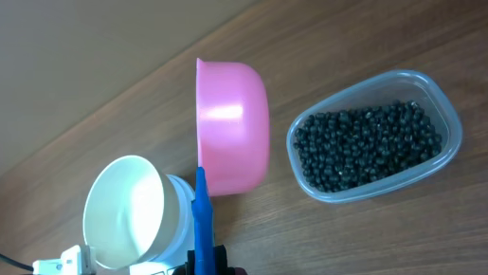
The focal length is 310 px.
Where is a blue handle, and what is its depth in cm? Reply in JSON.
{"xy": [206, 270], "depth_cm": 8.4}
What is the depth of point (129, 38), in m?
0.573
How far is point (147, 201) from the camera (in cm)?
51.1
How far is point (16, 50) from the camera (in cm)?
54.9
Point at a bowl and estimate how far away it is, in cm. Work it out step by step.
Location: (401, 84)
Edges: (352, 86), (394, 190)
Size in the image = sqrt((394 - 352)**2 + (190 - 86)**2) = 112 px
Physical size ~ 12.1 cm
Depth = focal length * physical size / size in the image = 310 * 12.1 / 112 = 33.5 cm
